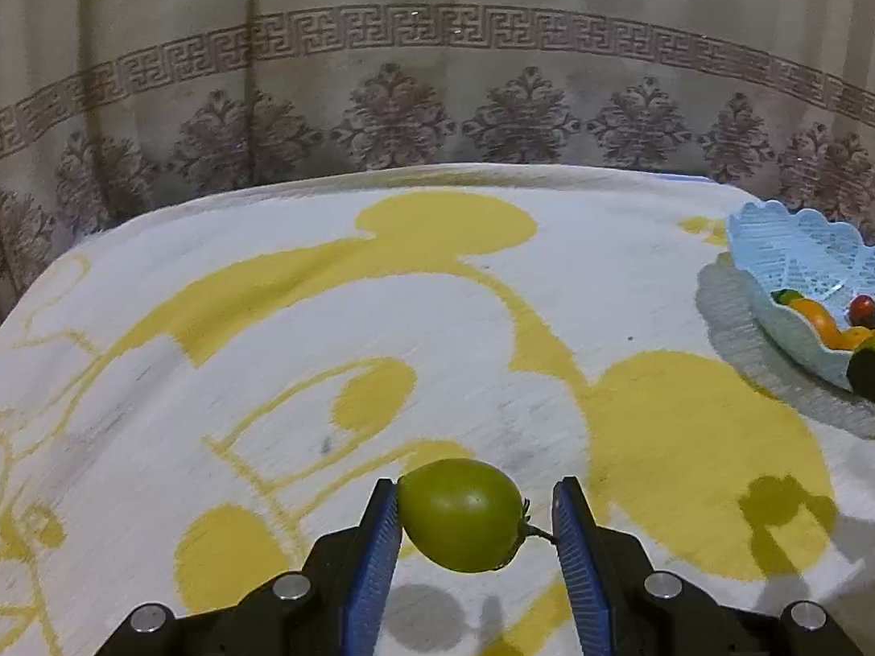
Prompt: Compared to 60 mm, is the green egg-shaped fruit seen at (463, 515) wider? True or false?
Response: False.

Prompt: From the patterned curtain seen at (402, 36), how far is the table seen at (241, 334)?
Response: Straight line: 36.5 cm.

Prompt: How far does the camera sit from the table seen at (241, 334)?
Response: About 28.4 cm.

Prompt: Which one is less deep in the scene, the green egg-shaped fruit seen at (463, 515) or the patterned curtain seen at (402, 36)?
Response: The green egg-shaped fruit is nearer.

